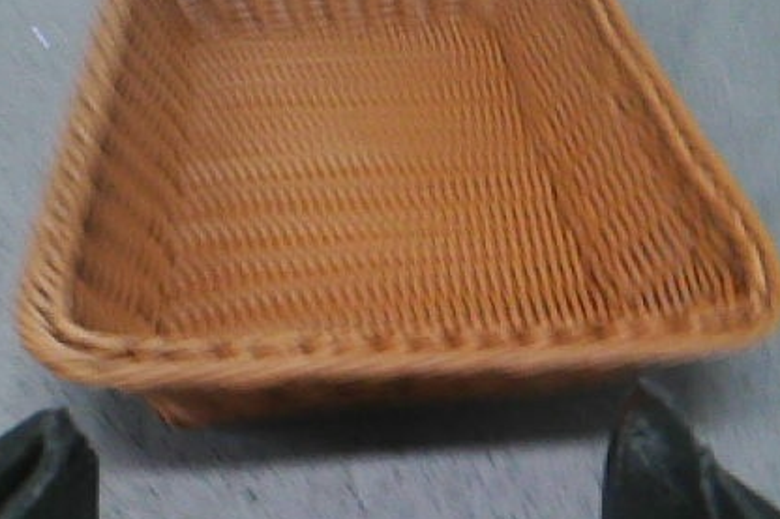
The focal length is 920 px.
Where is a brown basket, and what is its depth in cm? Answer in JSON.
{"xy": [379, 156], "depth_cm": 43.1}
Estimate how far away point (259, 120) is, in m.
0.45
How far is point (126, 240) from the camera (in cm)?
34.5
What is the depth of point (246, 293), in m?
0.36
